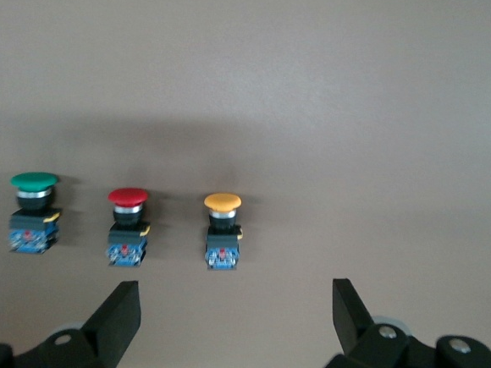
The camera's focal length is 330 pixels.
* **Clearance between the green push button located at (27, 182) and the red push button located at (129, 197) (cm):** 5.9
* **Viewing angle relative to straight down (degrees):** 14
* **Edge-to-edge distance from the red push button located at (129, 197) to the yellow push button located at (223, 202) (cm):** 6.0
